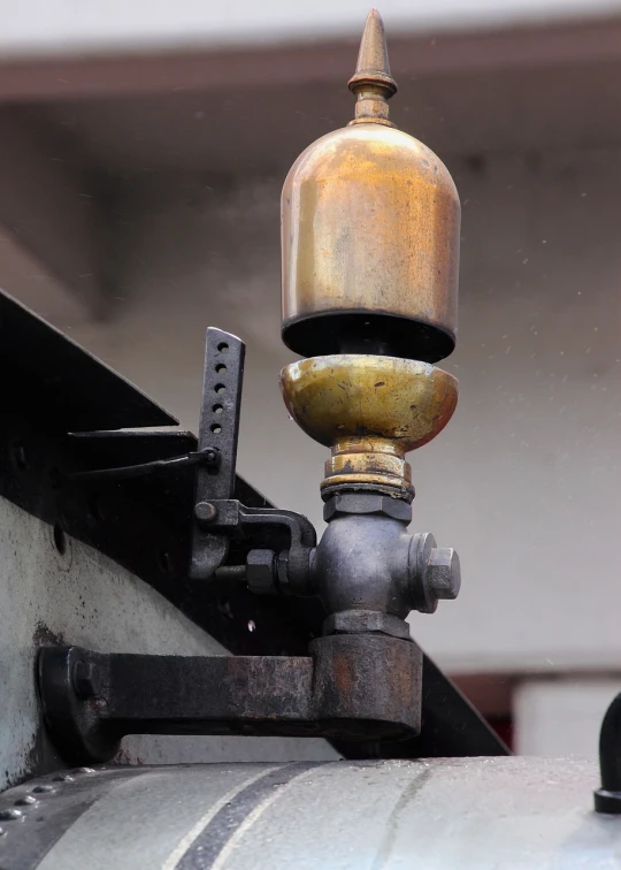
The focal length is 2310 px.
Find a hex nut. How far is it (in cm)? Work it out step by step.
Pixel: (366, 505)
Edge pixels: (324, 504), (411, 508)
Apparent size = √((411 − 324)² + (508 − 504)²) = 87 px
True size ≈ 6.1 cm
Distance from the camera = focal length × true size ÷ apparent size = 2310 × 6.1 ÷ 87 = 162.0 cm
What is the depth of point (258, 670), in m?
1.62
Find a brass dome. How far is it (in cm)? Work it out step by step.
Pixel: (372, 235)
Edge pixels: (368, 17), (372, 352)
Apparent size = √((372 − 368)² + (352 − 17)²) = 335 px
True size ≈ 24.3 cm
Distance from the camera = focal length × true size ÷ apparent size = 2310 × 24.3 ÷ 335 = 167.6 cm
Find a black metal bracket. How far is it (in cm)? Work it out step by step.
Pixel: (231, 693)
Edge pixels: (41, 700), (418, 686)
Apparent size = √((418 − 41)² + (700 − 686)²) = 377 px
True size ≈ 26.4 cm
Distance from the camera = focal length × true size ÷ apparent size = 2310 × 26.4 ÷ 377 = 161.8 cm
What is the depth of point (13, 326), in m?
1.54
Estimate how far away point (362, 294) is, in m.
1.66
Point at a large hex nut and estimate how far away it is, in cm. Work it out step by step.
Pixel: (366, 624)
Edge pixels: (324, 622), (408, 626)
Apparent size = √((408 − 324)² + (626 − 622)²) = 84 px
True size ≈ 5.9 cm
Distance from the camera = focal length × true size ÷ apparent size = 2310 × 5.9 ÷ 84 = 162.2 cm
